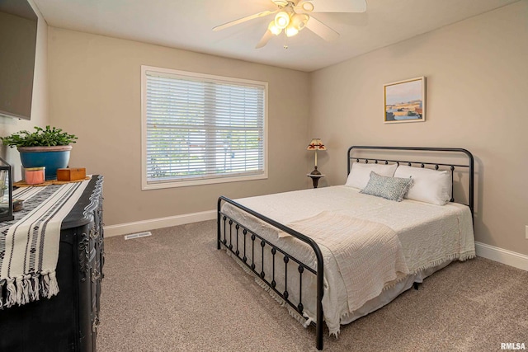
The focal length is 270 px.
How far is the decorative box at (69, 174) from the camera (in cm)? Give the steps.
Endpoints: (56, 175), (86, 174)
True size: about 20.2 cm
Apparent size = sqrt((86 - 56)^2 + (175 - 174)^2) = 30 px
Distance from the camera = focal length * true size / apparent size = 270 * 20.2 / 30 = 181.8 cm
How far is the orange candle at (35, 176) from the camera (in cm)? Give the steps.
Endpoints: (24, 176), (45, 176)
True size: about 13.0 cm
Apparent size = 45 - 24 = 21 px
Distance from the camera = focal length * true size / apparent size = 270 * 13.0 / 21 = 167.1 cm
